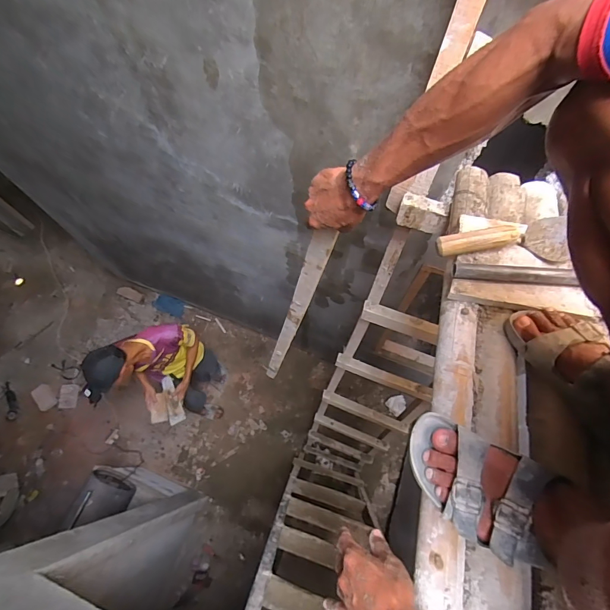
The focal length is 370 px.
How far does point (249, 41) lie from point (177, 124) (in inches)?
19.30

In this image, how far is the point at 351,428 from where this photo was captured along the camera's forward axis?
85.73 inches

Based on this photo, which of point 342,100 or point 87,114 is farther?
point 87,114

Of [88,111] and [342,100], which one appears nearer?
[342,100]

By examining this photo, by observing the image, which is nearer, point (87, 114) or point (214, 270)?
point (87, 114)

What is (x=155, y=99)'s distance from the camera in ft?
3.83

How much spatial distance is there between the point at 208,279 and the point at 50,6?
1708 millimetres

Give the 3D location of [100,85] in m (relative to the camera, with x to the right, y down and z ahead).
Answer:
(-0.671, -0.722, 1.220)

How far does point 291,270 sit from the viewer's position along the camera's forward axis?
1.90m

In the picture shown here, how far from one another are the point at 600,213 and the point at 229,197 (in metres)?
1.35

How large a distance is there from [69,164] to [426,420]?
210.2 centimetres

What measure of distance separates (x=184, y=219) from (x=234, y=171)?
2.245 ft

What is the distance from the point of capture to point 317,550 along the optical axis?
4.817 feet

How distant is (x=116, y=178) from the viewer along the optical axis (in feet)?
5.86

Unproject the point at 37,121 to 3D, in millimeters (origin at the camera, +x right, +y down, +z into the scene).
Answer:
(-1163, -797, 1612)

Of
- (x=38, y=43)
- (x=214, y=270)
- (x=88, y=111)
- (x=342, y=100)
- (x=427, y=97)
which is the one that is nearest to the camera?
(x=427, y=97)

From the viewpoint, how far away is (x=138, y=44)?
1.00 m

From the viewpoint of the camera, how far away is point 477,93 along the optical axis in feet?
1.05

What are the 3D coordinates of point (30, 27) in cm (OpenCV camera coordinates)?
(-82.5, -83.3, 111.6)

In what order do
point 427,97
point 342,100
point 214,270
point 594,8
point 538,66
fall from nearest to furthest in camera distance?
1. point 594,8
2. point 538,66
3. point 427,97
4. point 342,100
5. point 214,270

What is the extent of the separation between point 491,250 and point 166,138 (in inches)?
46.78

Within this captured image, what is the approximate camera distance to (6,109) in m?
1.63

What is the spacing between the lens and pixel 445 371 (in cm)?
54.2
